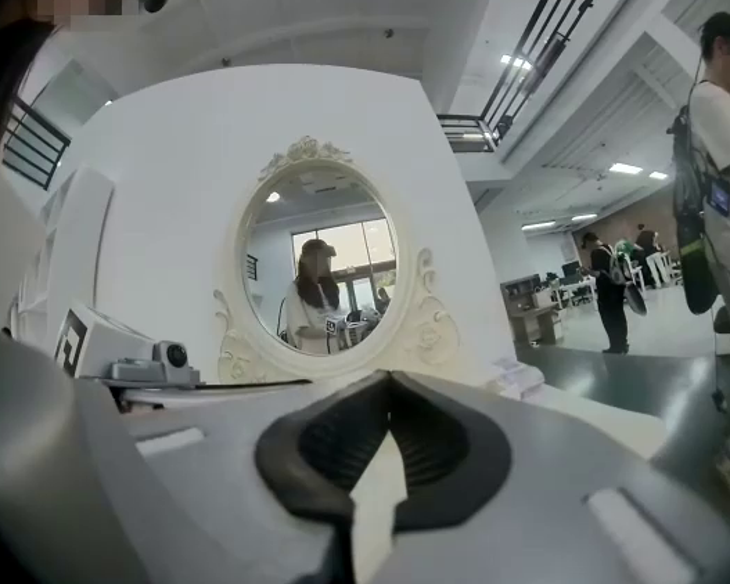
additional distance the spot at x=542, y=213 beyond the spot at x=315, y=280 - 2821 mm
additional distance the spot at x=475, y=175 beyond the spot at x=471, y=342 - 1614 mm
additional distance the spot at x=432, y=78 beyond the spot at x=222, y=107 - 2425 mm
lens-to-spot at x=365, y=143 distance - 606 mm
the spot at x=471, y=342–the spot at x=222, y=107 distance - 1351 mm
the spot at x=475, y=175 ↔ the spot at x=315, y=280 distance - 2598 mm
